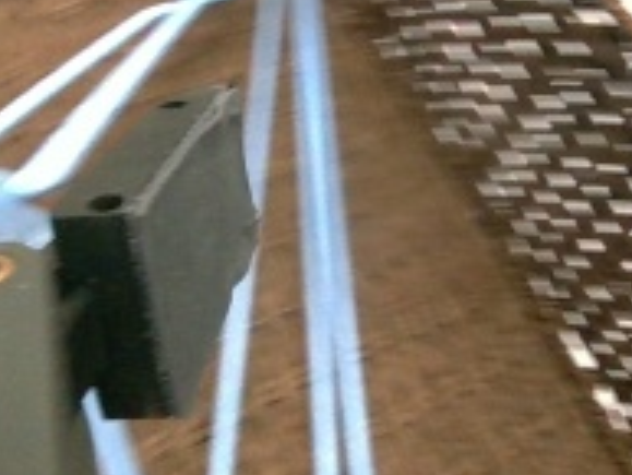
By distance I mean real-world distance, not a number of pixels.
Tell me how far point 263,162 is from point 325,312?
0.066 metres

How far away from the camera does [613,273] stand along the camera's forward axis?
22.2 cm

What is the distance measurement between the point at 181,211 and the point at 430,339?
174 mm

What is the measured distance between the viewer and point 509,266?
27.2 cm

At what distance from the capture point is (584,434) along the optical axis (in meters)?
0.243

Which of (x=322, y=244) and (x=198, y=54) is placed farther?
(x=198, y=54)

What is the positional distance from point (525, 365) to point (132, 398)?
192 mm

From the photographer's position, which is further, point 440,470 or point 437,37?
point 437,37

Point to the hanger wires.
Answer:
[312, 217]

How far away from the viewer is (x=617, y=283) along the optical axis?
0.221 meters

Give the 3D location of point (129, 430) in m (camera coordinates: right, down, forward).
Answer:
(-0.054, 0.057, 0.223)

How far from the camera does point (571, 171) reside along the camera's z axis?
0.226 m

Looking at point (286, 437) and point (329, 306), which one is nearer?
point (286, 437)

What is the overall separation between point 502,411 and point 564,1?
138 millimetres

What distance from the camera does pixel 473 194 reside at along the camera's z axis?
28.3 centimetres

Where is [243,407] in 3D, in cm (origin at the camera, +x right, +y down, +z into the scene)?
(-2.1, 5.3, 23.1)

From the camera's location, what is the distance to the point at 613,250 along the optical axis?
0.716ft

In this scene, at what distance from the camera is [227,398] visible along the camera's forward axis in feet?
0.759
